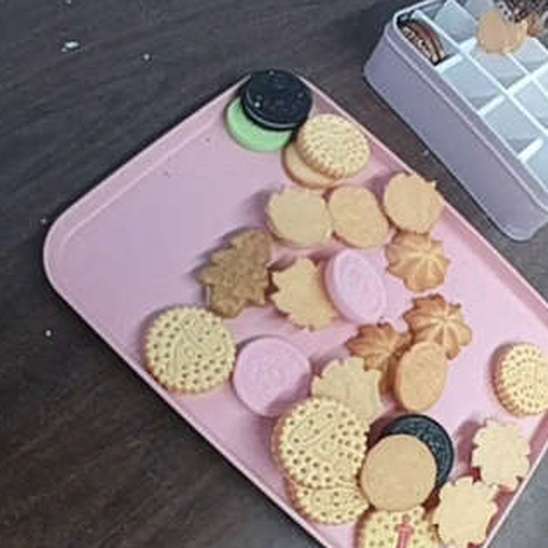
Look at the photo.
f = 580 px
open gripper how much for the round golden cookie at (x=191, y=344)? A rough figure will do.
Something like 5 centimeters.

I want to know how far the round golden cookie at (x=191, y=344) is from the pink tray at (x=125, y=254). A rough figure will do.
Somewhere around 7 centimeters.

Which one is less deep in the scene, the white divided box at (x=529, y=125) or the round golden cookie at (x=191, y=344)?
Looks like the round golden cookie.

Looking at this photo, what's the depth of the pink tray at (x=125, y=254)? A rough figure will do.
It's about 32 centimeters away.

